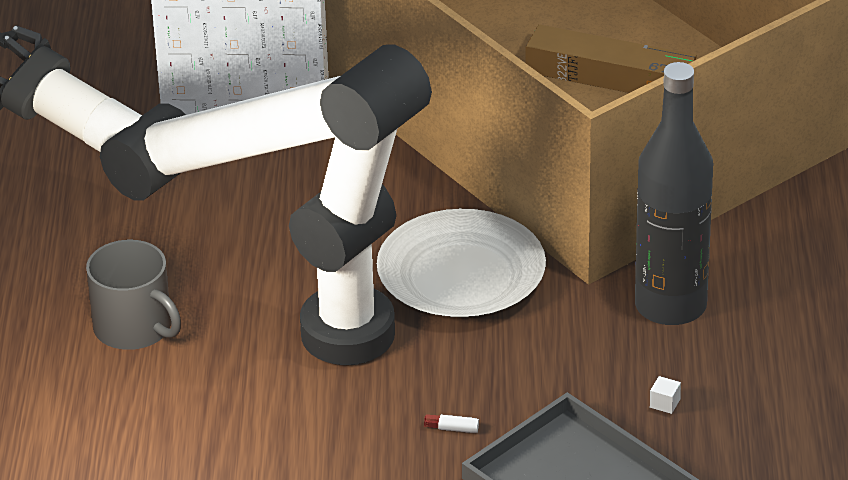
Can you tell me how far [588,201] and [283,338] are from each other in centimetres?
34.8

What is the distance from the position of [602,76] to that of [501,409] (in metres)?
0.553

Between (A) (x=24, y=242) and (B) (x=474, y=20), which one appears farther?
(B) (x=474, y=20)

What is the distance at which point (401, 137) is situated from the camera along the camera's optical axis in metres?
3.688

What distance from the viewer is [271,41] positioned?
3.620 meters

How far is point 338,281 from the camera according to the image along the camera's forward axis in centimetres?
334.6

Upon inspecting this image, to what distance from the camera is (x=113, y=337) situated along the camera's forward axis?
341.4 cm

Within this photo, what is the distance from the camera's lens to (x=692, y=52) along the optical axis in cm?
380.0

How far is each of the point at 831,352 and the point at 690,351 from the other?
14.5cm

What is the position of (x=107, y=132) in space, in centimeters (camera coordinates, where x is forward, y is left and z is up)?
(350.0, 33.7, 11.4)

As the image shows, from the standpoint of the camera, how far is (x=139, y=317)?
3.396 metres

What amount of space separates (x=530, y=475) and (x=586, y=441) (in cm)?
7.5

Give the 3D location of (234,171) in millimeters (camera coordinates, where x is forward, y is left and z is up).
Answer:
(3650, 210, 76)

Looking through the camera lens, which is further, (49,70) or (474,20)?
(474,20)

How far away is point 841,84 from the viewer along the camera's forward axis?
141.38 inches

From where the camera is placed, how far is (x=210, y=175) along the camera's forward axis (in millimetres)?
3645
